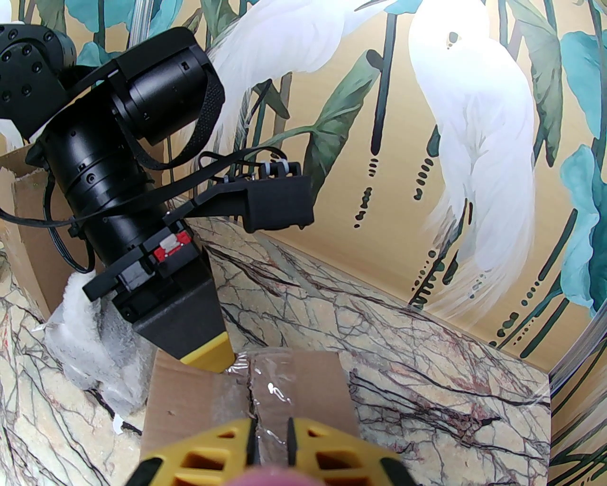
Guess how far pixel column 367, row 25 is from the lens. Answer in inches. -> 15.6
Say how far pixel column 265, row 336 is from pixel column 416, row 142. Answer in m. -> 0.375
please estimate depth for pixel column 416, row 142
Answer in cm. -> 44.6
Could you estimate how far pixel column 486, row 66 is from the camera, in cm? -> 32.8
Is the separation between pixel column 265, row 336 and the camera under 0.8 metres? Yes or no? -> yes
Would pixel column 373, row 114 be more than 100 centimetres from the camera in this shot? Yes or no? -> no
